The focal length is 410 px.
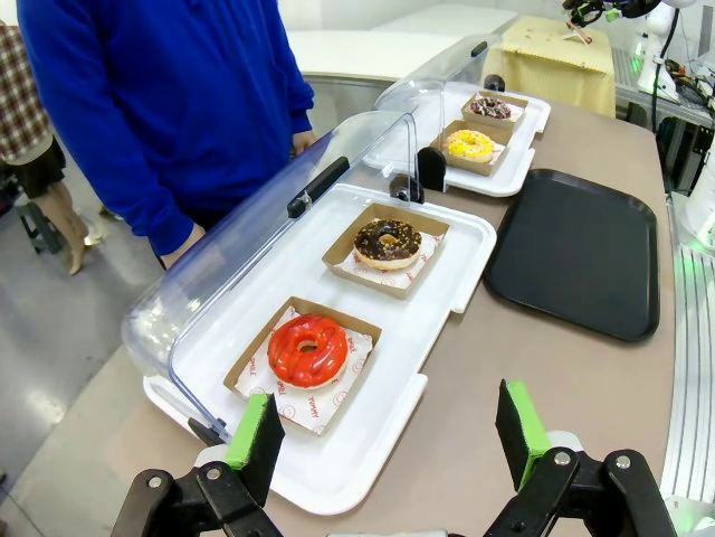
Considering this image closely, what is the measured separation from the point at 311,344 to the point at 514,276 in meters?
0.293

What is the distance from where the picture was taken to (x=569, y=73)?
140.0 cm

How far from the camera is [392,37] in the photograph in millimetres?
1486

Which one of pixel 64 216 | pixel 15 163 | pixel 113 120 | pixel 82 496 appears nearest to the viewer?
pixel 113 120

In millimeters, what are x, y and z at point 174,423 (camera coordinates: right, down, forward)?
(-220, 179, 433)

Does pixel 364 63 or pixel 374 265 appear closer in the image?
pixel 374 265

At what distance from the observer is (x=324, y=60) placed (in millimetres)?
1315

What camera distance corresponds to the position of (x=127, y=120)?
0.536 meters

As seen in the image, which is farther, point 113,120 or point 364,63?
point 364,63

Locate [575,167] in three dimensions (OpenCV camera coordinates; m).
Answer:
(0.438, -0.215, 0.711)

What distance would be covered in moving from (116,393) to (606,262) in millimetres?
1828

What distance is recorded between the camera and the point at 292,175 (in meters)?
0.438

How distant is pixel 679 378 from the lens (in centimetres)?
50.5

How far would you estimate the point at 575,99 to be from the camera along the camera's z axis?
1.459 meters

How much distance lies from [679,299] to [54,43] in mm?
1123

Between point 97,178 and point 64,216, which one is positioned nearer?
point 97,178

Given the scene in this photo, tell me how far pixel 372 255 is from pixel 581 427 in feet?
1.129

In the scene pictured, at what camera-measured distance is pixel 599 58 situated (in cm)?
138.8

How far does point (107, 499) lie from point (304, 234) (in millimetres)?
1399

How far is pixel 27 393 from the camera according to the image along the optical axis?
1548mm

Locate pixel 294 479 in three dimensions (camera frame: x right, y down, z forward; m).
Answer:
(-0.064, 0.209, 0.375)

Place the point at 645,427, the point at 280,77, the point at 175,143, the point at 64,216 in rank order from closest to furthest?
the point at 645,427, the point at 175,143, the point at 280,77, the point at 64,216

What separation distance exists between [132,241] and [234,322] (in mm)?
2167
